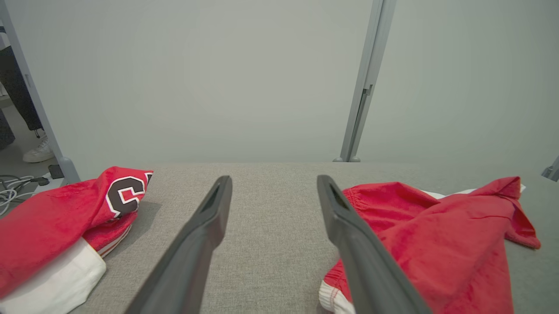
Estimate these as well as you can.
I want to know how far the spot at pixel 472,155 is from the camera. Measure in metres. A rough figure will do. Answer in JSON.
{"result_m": 0.86}

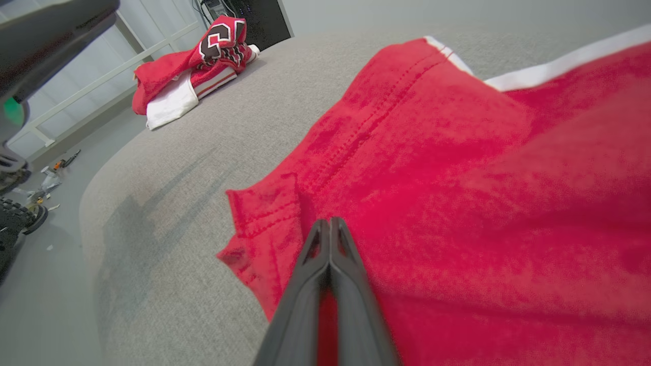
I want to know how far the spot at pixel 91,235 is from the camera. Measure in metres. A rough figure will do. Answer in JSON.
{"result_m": 0.25}

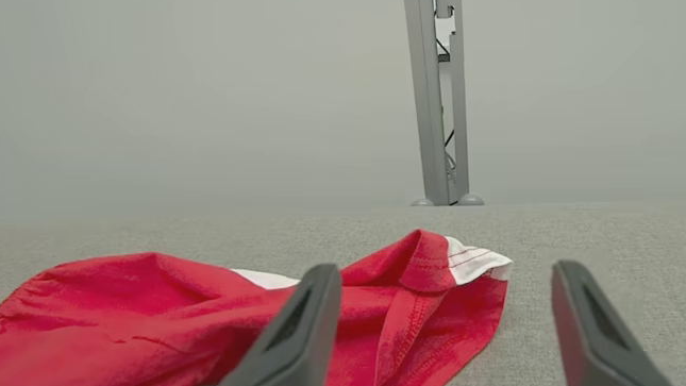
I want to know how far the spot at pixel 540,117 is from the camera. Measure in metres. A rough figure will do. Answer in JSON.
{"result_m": 0.69}

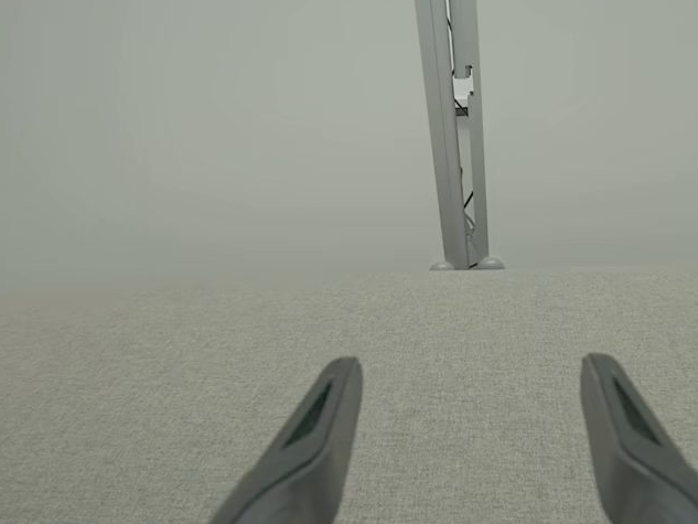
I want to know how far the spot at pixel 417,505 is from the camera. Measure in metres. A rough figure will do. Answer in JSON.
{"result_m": 0.25}

